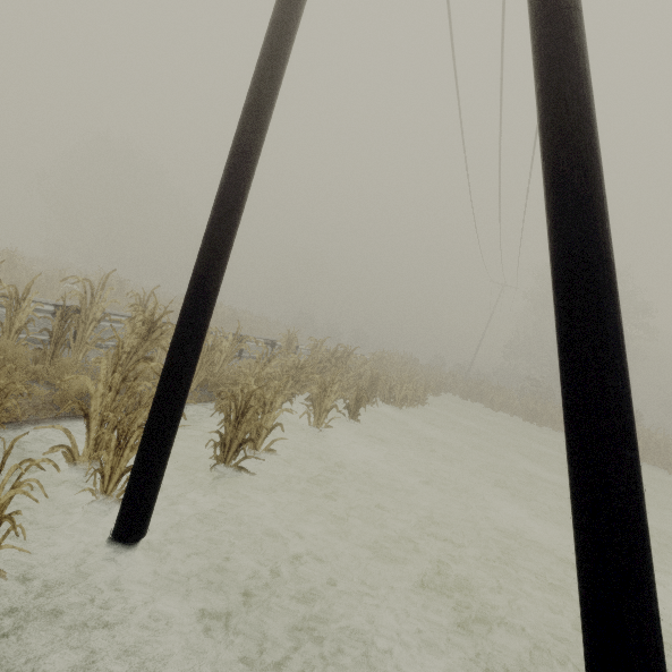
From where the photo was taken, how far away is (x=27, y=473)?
14.5 ft

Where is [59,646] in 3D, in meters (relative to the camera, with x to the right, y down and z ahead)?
(-2.00, 2.24, 2.65)

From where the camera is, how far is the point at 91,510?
12.3ft

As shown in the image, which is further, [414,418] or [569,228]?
[414,418]

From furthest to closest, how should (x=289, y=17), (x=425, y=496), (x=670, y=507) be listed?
(x=670, y=507) → (x=425, y=496) → (x=289, y=17)

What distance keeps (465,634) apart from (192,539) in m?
3.22

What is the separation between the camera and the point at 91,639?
2.77 metres

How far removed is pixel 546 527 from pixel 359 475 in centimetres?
429

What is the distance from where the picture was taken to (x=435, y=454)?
37.9 ft

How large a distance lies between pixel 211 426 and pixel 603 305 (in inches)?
292

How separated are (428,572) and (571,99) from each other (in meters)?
5.49

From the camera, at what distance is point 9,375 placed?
16.5 feet

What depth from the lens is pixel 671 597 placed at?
652 centimetres

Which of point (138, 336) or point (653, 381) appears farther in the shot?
point (653, 381)

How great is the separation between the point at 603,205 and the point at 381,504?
6.37m

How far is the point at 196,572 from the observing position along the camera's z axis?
12.3ft

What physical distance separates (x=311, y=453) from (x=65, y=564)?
18.0ft

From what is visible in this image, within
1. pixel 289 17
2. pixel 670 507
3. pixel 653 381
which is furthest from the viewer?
pixel 653 381

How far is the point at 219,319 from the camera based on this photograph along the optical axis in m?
26.6

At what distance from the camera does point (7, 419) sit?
15.0 feet

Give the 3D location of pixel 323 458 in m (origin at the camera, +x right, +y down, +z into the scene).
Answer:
(-0.29, 2.82, 8.41)
